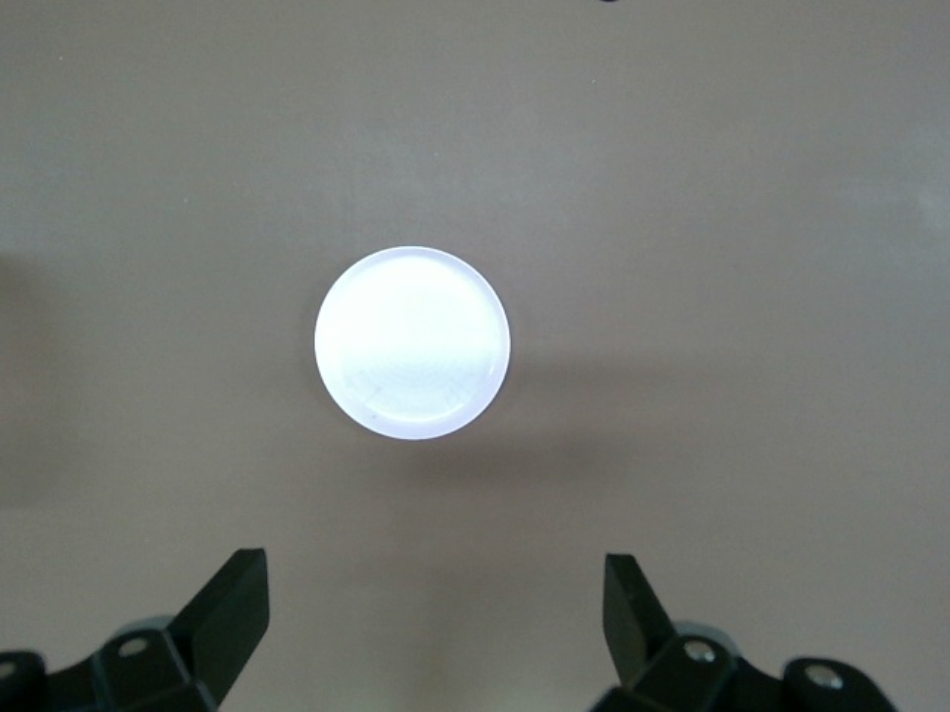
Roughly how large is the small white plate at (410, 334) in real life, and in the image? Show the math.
Physical span: about 18.5 cm
Edges: (315, 342), (509, 342)
Apparent span = 509 - 315 = 194 px
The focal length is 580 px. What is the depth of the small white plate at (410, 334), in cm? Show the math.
Distance = focal length * physical span / apparent span = 580 * 18.5 / 194 = 55.3 cm
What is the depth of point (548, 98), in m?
0.529
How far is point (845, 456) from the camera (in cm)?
58.5
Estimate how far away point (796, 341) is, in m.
0.567
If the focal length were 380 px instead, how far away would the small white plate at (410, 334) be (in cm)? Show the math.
Distance = focal length * physical span / apparent span = 380 * 18.5 / 194 = 36.2 cm
